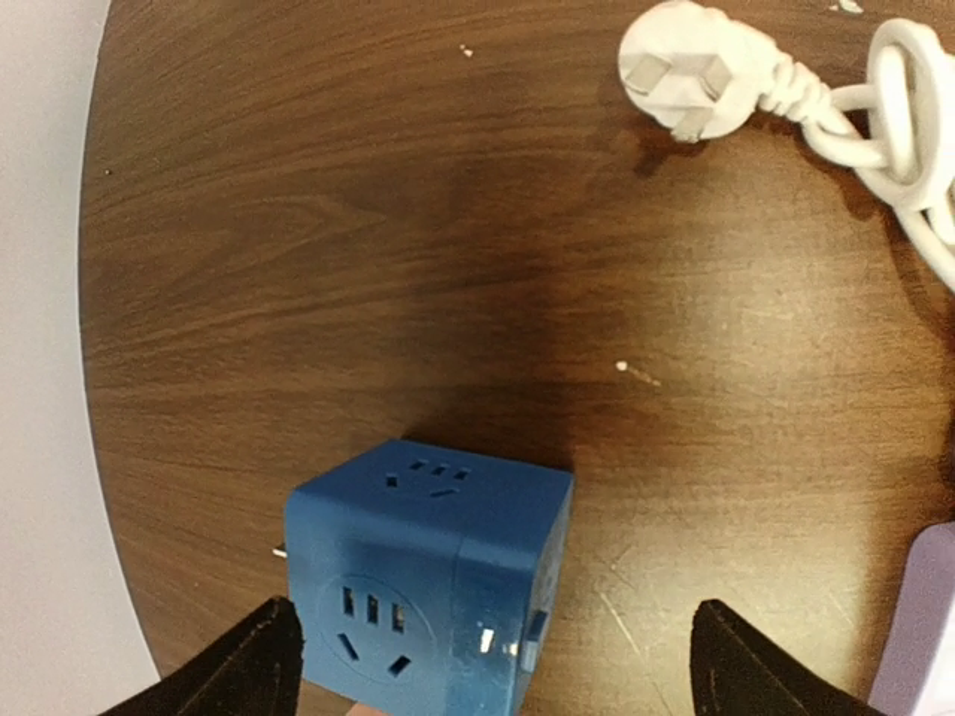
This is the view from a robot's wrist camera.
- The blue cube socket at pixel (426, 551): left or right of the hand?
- Left.
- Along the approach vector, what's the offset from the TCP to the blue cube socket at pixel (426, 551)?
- 1.0 centimeters.
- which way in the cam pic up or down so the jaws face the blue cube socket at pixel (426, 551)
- Up.
